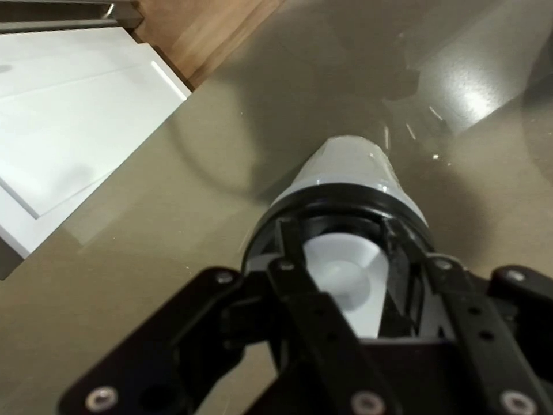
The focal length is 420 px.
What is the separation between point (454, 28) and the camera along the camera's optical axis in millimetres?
290

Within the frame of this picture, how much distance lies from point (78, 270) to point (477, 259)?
14.84 inches

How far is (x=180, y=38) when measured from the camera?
3.629ft

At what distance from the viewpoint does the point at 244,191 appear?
14.26 inches

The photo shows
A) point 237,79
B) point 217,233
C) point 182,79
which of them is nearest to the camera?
point 237,79

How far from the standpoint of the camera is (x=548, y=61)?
0.951 ft

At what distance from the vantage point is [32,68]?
24.53 inches

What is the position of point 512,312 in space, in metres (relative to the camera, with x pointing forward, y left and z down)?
(0.117, -0.064, 0.029)

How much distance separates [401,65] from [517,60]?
76 mm

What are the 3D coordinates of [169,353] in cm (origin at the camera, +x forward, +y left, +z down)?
(8.9, 2.3, 3.1)

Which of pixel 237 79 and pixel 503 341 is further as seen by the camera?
pixel 237 79

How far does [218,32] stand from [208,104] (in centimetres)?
85.1

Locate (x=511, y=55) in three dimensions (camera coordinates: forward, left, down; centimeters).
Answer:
(29.2, -15.9, -10.3)

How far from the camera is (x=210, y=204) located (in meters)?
0.373

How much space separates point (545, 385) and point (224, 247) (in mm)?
320

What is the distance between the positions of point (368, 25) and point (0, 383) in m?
0.584

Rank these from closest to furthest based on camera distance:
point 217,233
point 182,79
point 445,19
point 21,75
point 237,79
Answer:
point 445,19
point 237,79
point 217,233
point 21,75
point 182,79

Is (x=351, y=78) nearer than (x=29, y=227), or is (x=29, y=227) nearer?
(x=351, y=78)

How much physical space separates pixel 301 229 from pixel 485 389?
0.351ft

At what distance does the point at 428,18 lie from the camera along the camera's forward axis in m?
0.290

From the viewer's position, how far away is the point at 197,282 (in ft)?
0.381

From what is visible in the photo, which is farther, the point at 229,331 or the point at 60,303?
the point at 60,303

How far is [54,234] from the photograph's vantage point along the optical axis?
0.413m
